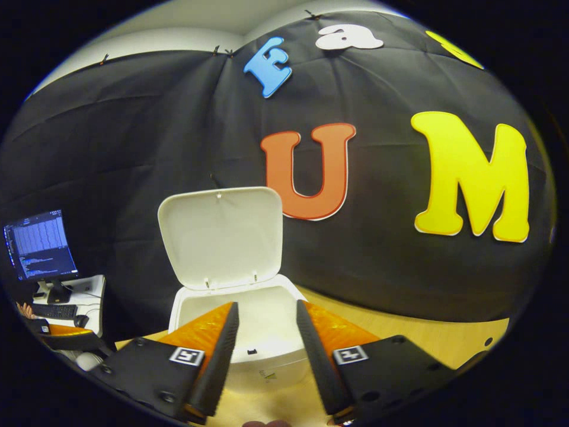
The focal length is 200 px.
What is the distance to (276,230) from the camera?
1.068ft

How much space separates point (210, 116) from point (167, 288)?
1091 millimetres

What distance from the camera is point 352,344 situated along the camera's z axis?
0.07 metres

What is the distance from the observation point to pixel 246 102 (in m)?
0.67

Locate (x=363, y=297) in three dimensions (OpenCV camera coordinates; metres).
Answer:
(0.245, 0.286, 0.492)

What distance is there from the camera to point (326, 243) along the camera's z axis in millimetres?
527

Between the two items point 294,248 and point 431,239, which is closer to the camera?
point 431,239

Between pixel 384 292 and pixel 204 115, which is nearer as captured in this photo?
pixel 384 292

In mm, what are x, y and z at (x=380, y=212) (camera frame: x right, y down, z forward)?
(231, -4, 417)

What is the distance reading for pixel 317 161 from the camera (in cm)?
51.0

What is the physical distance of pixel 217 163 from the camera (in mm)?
833

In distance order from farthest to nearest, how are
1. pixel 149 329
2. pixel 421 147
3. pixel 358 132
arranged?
1. pixel 149 329
2. pixel 358 132
3. pixel 421 147

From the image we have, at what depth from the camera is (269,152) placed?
622 mm

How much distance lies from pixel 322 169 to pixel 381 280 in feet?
1.24

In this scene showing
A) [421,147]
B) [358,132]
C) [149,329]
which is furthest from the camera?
[149,329]

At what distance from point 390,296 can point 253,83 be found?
3.340ft

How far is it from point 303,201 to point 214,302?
15.50 inches

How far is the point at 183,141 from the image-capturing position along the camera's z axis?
2.465 ft

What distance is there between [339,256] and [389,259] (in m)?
0.14

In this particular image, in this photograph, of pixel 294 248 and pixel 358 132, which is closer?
pixel 358 132

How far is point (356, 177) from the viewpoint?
0.45m

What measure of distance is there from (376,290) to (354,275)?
8.7 centimetres

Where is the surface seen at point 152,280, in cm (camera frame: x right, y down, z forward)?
(-71.4, 41.0, 78.7)
